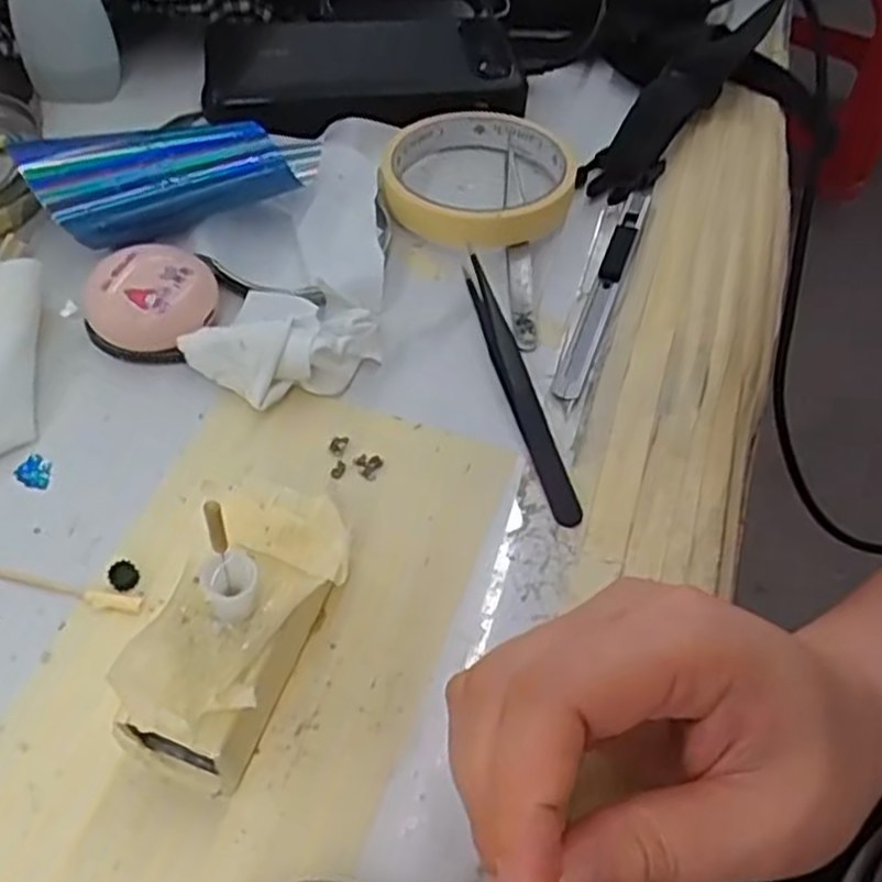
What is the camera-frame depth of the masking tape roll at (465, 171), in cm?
38.1
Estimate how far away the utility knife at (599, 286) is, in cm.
35.5
